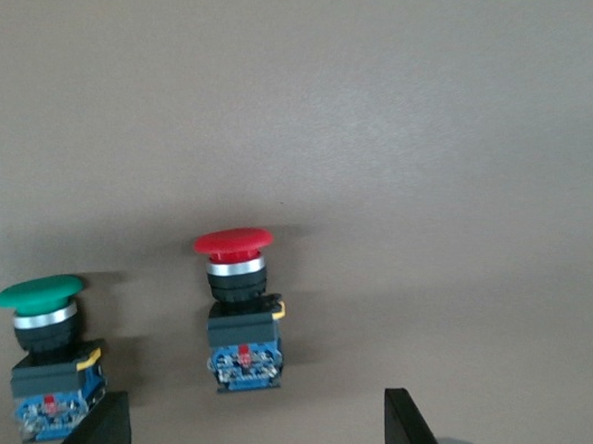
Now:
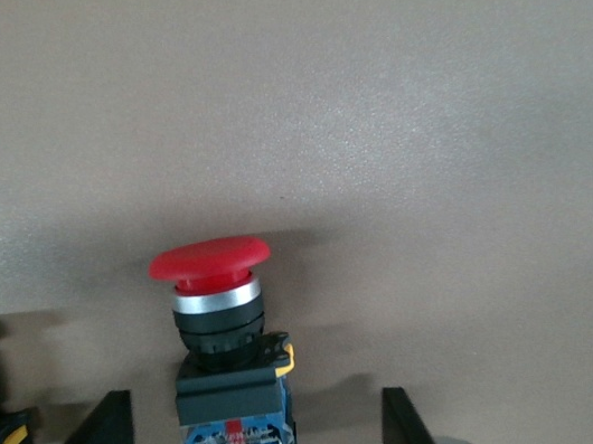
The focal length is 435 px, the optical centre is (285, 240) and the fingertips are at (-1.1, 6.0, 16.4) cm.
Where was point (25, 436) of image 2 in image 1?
[99, 356]
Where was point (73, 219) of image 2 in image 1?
[136, 209]
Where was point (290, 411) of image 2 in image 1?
[280, 345]
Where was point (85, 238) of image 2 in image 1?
[145, 223]
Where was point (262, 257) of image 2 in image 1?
[268, 242]
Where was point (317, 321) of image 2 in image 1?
[301, 287]
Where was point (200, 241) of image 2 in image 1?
[226, 229]
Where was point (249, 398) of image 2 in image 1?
[255, 332]
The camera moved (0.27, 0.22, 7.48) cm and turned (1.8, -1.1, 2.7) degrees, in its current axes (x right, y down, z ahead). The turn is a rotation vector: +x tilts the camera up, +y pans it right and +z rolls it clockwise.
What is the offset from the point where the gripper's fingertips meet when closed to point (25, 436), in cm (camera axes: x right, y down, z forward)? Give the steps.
Match in image 1: (99, 356)
Lens distortion: small
Without the rotation = (99, 356) rotated by (-1.8, 1.1, -2.7) degrees = (113, 378)
Disparity in x = 113 − 25 = 88 px
Pixels from centre = 113 − 285 = -172 px
Depth = (focal length × move right − pixels from centre × move ahead) / disparity = (435 × 0.27 − (-172) × 7.48) / 88 = (117.45 − (-1286.56)) / 88 = 1404.01 / 88 = 16.0 cm
Right of the camera ≈ -9.7 cm
Down from the camera ≈ 7.3 cm
From the fingertips = (right, down, depth) − fingertips = (-9.7, 7.3, 16.0) − (-1.1, 6.0, 16.4) = (-8.6, 1.3, -0.4) cm
Is that point where the fingertips would close? no
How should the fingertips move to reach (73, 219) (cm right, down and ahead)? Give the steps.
Match in image 1: (136, 209)
Lens distortion: small
Without the rotation = (136, 209) rotated by (-1.8, 1.1, -2.7) degrees = (145, 230)
Disparity in x = 145 − 73 = 72 px
Pixels from centre = 145 − 285 = -140 px
Depth = (focal length × move right − pixels from centre × move ahead) / disparity = (435 × 0.27 − (-140) × 7.48) / 72 = (117.45 − (-1047.2)) / 72 = 1164.65 / 72 = 16.2 cm
Right of the camera = (x − centre x) × depth / focal length = (73 − 285) × 16.2 / 435 = -7.9 cm
Down from the camera = (y − centre y) × depth / focal length = (219 − 240) × 16.2 / 435 = -0.8 cm
From the fingertips = (right, down, depth) − fingertips = (-7.9, -0.8, 16.2) − (-1.1, 6.0, 16.4) = (-6.8, -6.8, -0.2) cm
Is that point where the fingertips would close? no
